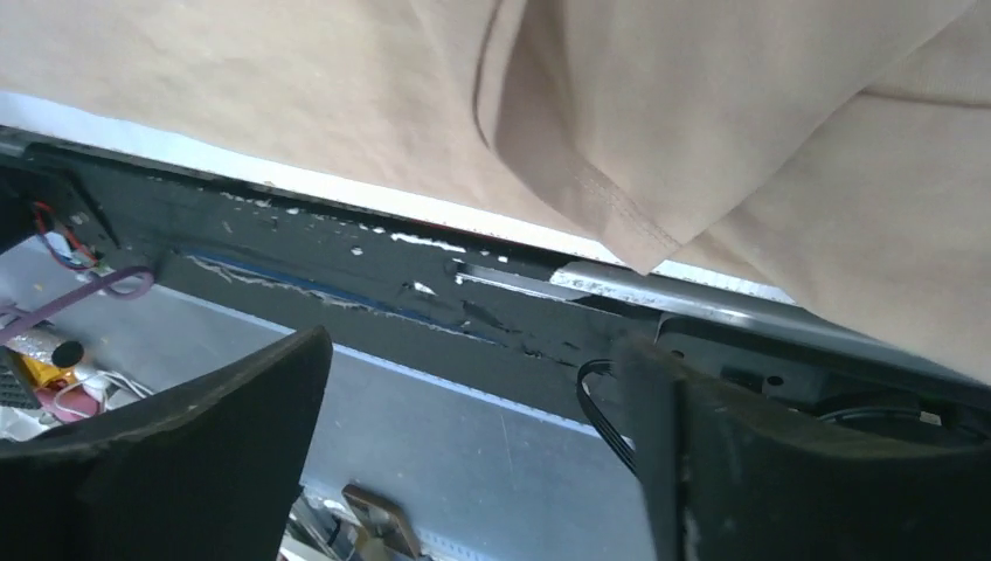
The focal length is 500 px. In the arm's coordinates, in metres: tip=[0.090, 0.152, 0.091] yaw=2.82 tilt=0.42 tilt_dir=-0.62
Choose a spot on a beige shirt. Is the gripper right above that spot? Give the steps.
Beige shirt: at (725, 105)
Spot straight below the gripper: (552, 200)
Error right in the image ~ 0.053 m
Error up in the image ~ 0.048 m
Image right, in the arm's axes = (cos(yaw), sin(yaw)) = (cos(2.82), sin(2.82)) = (-0.949, 0.316)
Image up, in the arm's axes = (-sin(yaw), cos(yaw)) = (-0.316, -0.949)
Move = error right * image right + error up * image up = 0.053 * (-0.949, 0.316) + 0.048 * (-0.316, -0.949) = (-0.065, -0.029) m
Target = tip + move = (0.090, 0.152) + (-0.065, -0.029) = (0.025, 0.123) m
Distance to move = sqrt((-0.065)**2 + (-0.029)**2) = 0.071 m
Lined up (within 0.02 m)? 0.071 >= 0.02, so no
